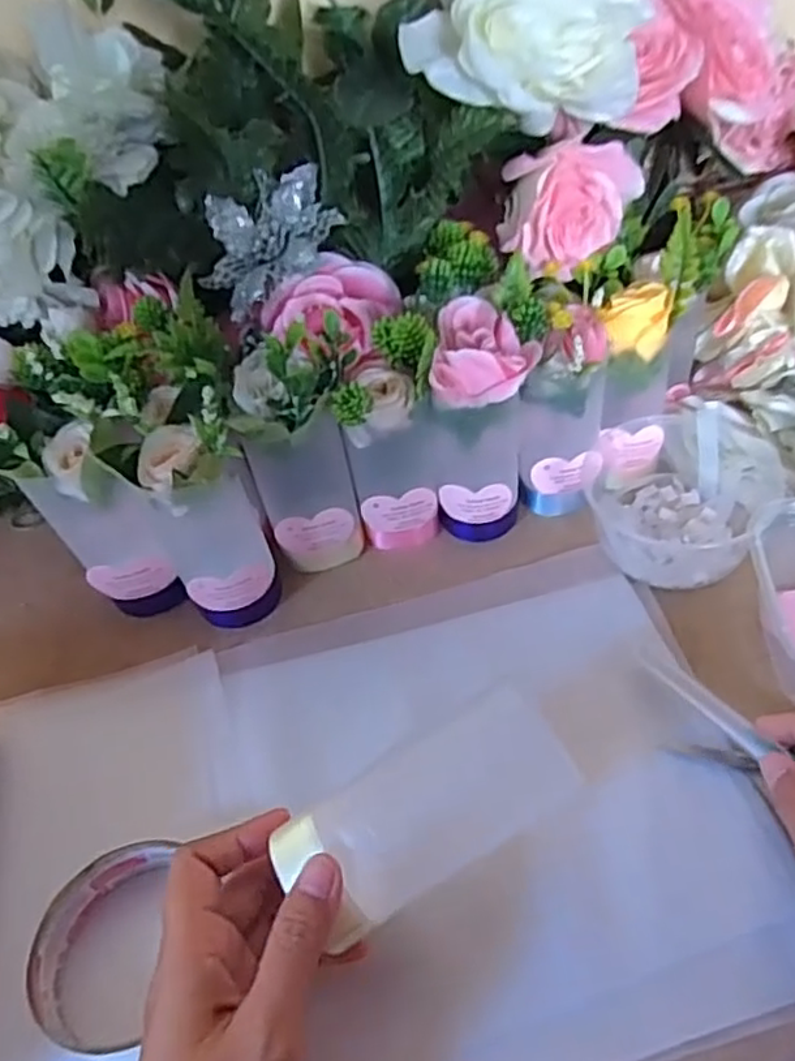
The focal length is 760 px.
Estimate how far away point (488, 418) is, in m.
0.431
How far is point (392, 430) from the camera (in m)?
0.422
